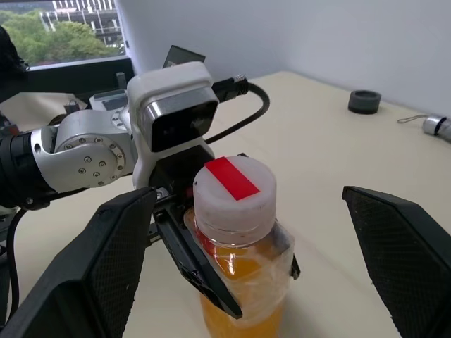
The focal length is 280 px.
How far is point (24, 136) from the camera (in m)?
0.237
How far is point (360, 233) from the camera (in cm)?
9.3
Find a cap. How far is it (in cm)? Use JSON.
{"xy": [234, 187], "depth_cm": 13.1}
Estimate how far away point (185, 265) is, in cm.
14.7
